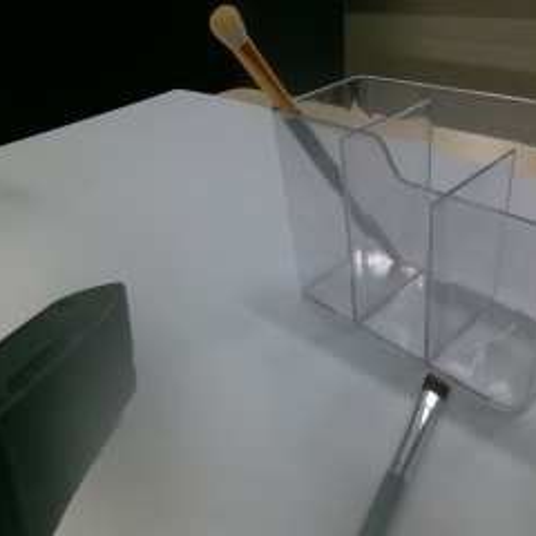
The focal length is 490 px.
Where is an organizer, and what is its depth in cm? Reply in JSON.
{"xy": [380, 150], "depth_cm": 17.0}
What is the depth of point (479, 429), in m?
0.182
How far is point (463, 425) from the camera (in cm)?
18.4
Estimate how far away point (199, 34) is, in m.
1.002
